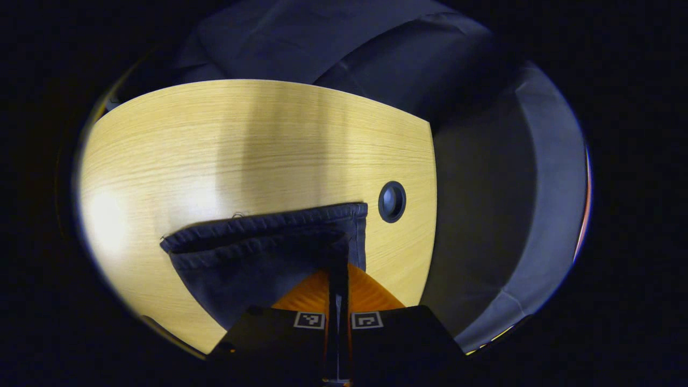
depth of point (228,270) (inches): 5
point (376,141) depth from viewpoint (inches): 9
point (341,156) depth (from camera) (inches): 8
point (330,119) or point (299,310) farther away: point (330,119)
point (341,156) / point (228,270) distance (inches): 7
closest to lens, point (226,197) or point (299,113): point (226,197)
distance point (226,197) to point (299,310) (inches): 5
